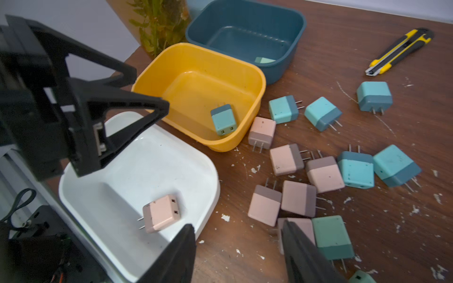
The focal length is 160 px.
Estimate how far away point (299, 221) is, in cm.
22.4
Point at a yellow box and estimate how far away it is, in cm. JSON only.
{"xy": [202, 80], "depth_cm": 39.8}
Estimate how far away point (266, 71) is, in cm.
31.5
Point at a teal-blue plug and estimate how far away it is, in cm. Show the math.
Pixel: (375, 99)
Edges: (374, 81), (374, 113)
Size in the image = 113 − 81 = 32 px
Physical size ≈ 5.9 cm
Distance from the camera = focal length × physical size ÷ size in the image = 160 × 5.9 ÷ 32 = 29.5 cm
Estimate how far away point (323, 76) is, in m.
0.367
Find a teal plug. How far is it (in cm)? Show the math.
Pixel: (222, 115)
Edges: (213, 123), (234, 116)
Size in the image = √((234 − 213)² + (123 − 116)²) = 22 px
Physical size ≈ 4.1 cm
Distance from the camera = focal length × physical size ÷ size in the image = 160 × 4.1 ÷ 22 = 29.8 cm
